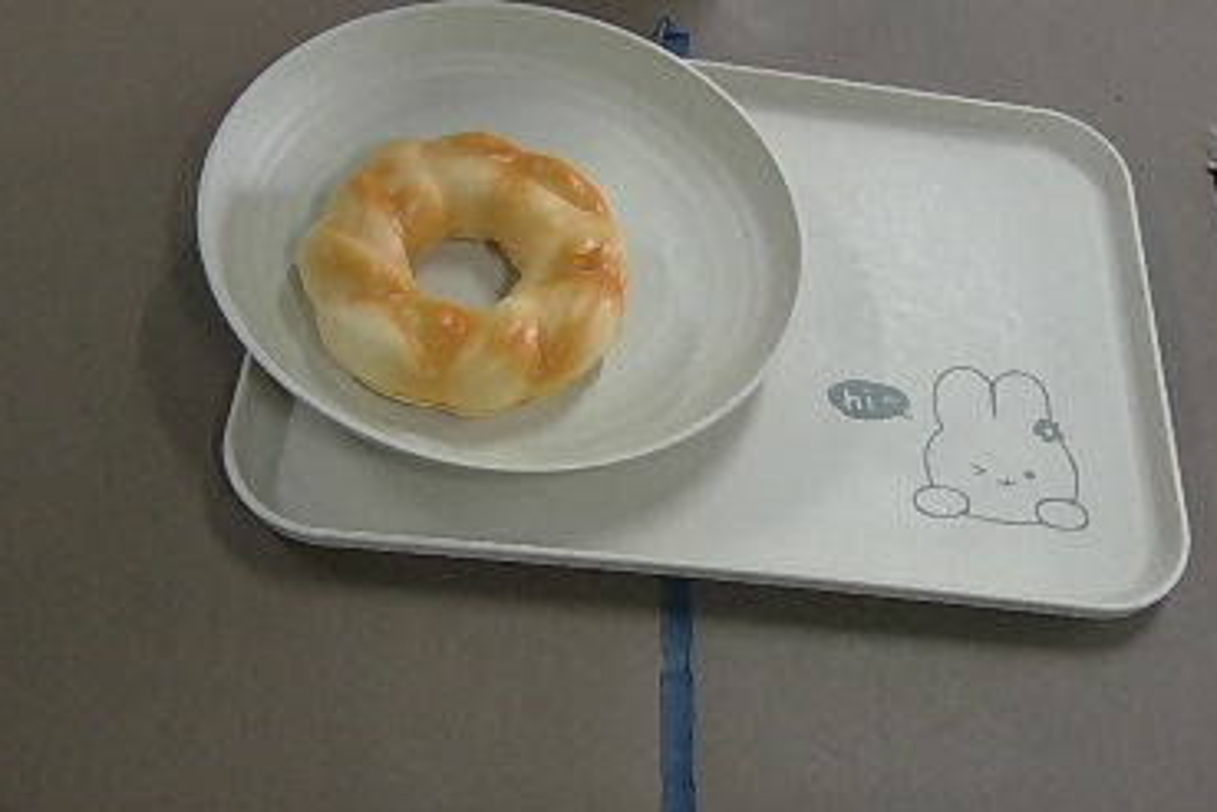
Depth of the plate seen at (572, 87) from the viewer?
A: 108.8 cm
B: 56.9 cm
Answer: B
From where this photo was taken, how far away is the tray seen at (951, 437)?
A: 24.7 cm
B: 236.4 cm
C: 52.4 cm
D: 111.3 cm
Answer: C
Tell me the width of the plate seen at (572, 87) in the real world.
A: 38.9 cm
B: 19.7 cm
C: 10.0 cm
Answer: B
